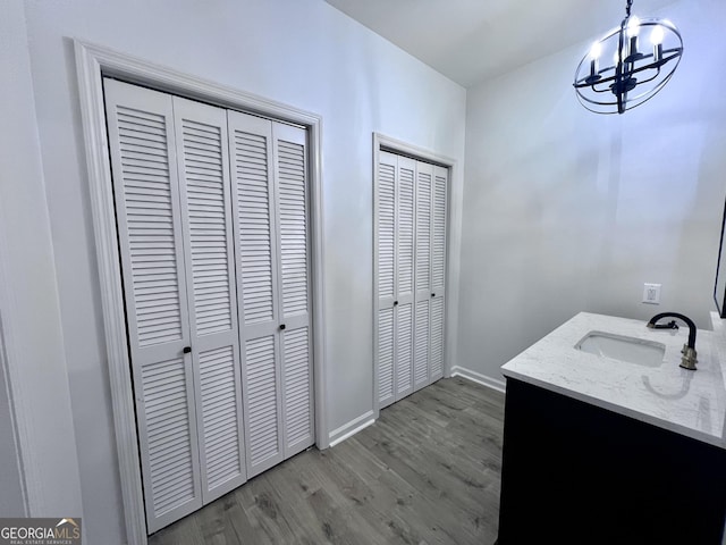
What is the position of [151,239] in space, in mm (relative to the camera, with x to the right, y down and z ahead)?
(-935, -148, 1228)

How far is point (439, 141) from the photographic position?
2.45m

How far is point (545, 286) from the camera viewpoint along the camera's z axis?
228 cm

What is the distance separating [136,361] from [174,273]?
0.41 meters

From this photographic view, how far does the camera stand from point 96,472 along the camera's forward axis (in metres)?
1.15

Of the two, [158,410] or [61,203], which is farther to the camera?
[158,410]

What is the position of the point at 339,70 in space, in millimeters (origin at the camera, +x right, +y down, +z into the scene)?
(-146, -1263, 1743)

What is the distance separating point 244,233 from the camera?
58.4 inches

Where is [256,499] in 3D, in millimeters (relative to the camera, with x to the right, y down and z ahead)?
(-578, 1232, 1513)

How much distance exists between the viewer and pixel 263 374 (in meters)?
1.62

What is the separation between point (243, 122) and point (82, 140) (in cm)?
65

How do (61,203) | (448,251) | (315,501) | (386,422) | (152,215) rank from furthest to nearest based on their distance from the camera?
1. (448,251)
2. (386,422)
3. (315,501)
4. (152,215)
5. (61,203)

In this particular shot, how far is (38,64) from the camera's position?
957 millimetres

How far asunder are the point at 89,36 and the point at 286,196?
3.04ft

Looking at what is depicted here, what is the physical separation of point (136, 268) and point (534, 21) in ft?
8.74

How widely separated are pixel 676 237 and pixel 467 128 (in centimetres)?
176

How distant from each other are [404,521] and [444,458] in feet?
1.70

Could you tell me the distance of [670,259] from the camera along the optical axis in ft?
5.74

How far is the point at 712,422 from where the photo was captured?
2.64 ft

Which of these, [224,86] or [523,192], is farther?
[523,192]

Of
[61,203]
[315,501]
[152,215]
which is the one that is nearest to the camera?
[61,203]

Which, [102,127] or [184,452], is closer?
[102,127]

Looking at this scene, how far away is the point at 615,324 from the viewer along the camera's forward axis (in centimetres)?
170
